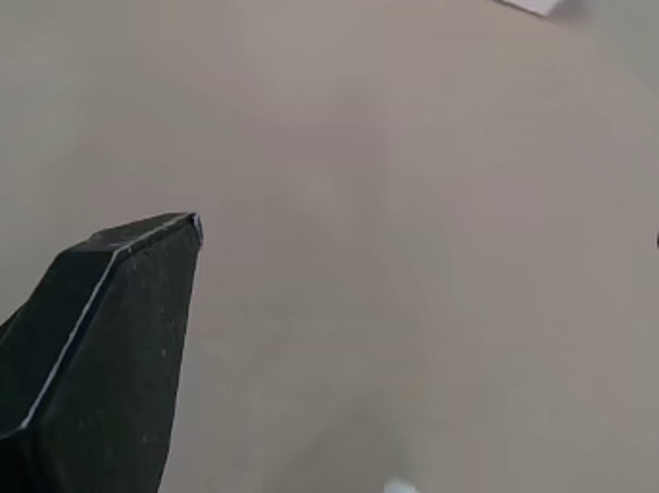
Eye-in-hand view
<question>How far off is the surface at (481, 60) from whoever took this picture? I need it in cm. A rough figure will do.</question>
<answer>31 cm.</answer>
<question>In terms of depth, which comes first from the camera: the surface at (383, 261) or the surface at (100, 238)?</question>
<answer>The surface at (100, 238).</answer>
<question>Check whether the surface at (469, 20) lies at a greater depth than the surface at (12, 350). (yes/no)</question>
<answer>Yes.</answer>
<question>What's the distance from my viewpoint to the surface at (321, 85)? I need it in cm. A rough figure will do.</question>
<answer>28 cm.</answer>
